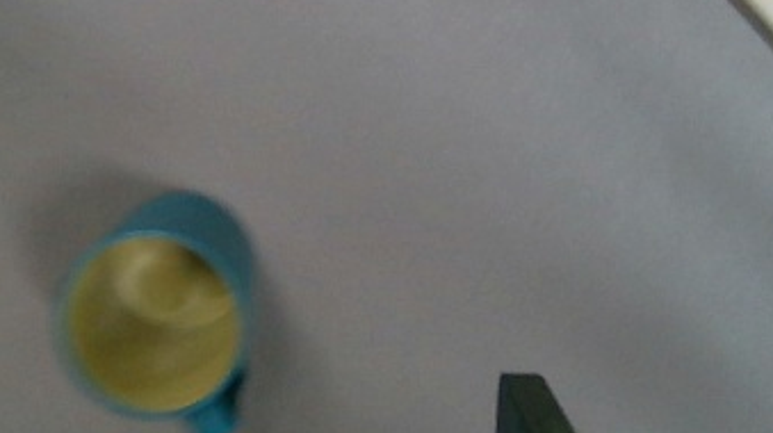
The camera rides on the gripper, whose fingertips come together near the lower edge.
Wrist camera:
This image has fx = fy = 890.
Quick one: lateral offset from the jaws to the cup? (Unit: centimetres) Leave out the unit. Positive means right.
-6.4
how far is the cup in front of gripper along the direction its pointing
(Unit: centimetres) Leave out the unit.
29.0
